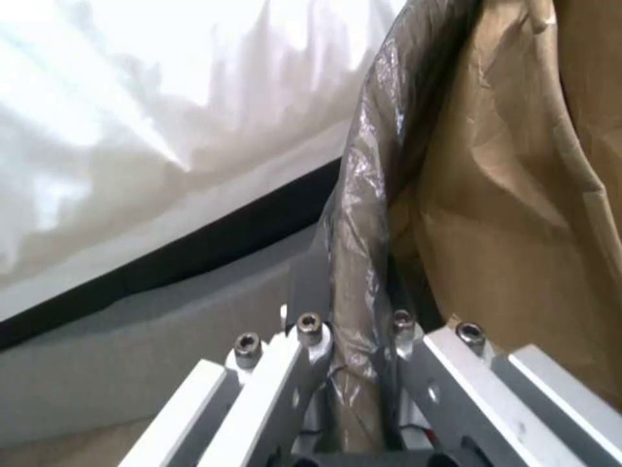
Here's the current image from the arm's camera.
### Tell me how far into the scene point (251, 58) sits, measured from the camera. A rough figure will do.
332 mm.

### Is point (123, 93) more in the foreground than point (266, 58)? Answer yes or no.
Yes.

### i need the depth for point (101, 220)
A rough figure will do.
326 mm.

